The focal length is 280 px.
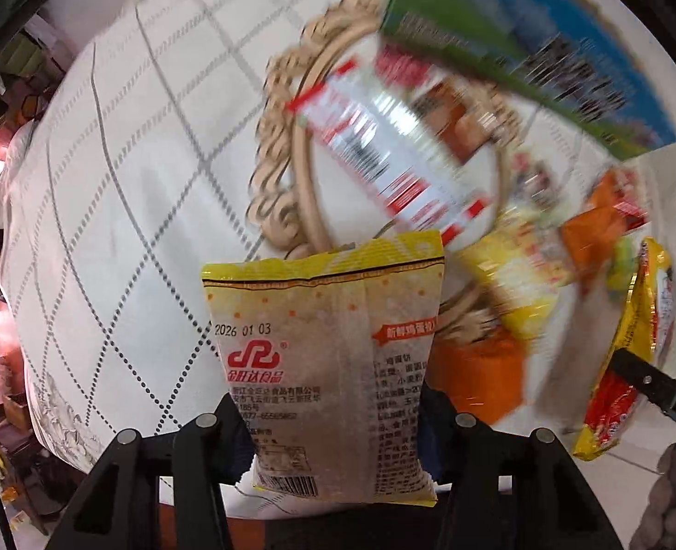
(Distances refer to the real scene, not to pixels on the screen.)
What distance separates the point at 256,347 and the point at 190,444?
3.8 cm

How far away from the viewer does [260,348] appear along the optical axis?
8.6 cm

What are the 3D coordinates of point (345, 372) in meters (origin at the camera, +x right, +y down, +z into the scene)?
(0.002, 0.030, 0.085)

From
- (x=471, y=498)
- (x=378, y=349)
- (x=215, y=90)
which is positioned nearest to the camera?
(x=471, y=498)

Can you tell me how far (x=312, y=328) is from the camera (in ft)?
0.280

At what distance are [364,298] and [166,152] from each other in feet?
0.558

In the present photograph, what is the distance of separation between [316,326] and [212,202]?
0.392ft

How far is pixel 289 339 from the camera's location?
8.6 centimetres

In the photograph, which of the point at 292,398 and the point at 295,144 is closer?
the point at 292,398

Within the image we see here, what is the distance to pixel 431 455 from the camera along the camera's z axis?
2.83 inches

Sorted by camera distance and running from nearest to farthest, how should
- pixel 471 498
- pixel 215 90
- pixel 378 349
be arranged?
pixel 471 498, pixel 378 349, pixel 215 90

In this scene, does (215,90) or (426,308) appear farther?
(215,90)

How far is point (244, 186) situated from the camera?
0.534 ft

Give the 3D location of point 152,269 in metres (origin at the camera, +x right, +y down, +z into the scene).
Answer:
(-0.118, -0.005, 0.154)

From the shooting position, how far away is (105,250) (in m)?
0.148

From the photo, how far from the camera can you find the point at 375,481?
0.292 feet

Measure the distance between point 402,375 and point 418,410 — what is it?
16mm

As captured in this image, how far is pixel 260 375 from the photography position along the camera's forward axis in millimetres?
86

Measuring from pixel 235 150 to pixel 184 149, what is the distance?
0.037 metres

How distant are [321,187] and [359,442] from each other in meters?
0.139

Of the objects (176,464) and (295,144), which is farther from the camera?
(295,144)

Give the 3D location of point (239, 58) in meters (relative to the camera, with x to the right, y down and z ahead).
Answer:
(-0.074, -0.168, 0.162)

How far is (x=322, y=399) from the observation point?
3.42 inches
